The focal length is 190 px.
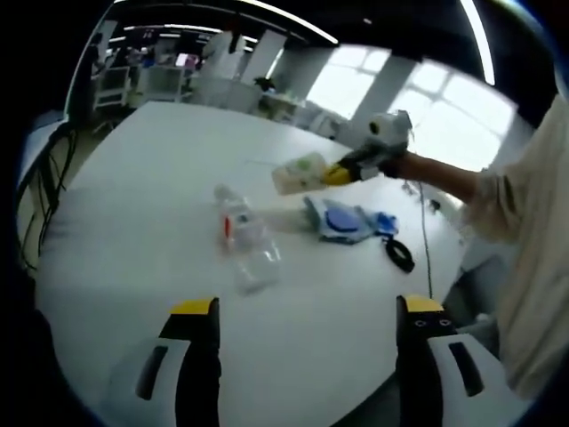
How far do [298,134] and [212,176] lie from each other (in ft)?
2.396

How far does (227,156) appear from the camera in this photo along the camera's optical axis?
46.0cm

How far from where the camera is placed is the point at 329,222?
0.419 meters

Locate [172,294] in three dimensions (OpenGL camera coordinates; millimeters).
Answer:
(-153, -88, -170)

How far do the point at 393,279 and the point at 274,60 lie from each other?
19.572ft

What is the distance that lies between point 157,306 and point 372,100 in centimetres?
348.9

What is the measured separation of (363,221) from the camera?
50.0cm

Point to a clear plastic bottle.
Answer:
(242, 238)

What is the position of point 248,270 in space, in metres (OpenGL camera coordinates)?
(-0.076, -0.072, -0.250)

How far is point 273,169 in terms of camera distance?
0.518 meters

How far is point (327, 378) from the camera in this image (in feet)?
0.566

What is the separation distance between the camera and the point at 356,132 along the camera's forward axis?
2900 millimetres

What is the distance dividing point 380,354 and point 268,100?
4420 mm

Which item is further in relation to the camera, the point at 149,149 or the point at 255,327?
the point at 149,149

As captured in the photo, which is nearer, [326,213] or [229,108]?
[326,213]

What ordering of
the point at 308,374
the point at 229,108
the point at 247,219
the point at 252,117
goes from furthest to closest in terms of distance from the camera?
the point at 229,108
the point at 252,117
the point at 247,219
the point at 308,374

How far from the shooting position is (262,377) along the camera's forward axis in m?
0.149

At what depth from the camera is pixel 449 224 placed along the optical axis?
4.585 feet
